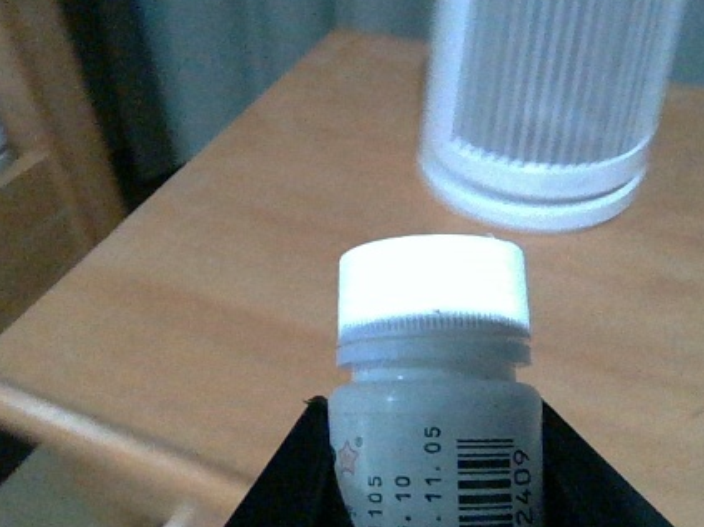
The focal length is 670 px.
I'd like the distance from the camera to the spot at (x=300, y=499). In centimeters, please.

Approx. 7.3 cm

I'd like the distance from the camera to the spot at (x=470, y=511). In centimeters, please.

Approx. 7.5 cm

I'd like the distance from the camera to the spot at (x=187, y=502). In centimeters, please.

Approx. 25.6 cm

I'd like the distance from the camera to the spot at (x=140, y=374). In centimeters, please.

Approx. 28.7 cm

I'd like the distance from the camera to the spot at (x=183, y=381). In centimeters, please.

Approx. 28.3 cm

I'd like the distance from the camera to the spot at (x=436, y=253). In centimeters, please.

Approx. 8.6 cm

